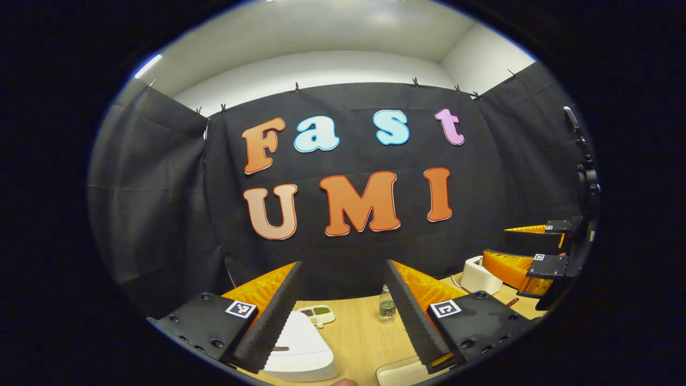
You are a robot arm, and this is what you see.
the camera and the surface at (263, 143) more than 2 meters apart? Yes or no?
no

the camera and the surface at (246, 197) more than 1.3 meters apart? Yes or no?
no

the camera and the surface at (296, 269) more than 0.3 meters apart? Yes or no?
no

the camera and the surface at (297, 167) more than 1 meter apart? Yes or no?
no

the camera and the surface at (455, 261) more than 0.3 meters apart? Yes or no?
yes

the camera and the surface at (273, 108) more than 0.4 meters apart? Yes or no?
yes

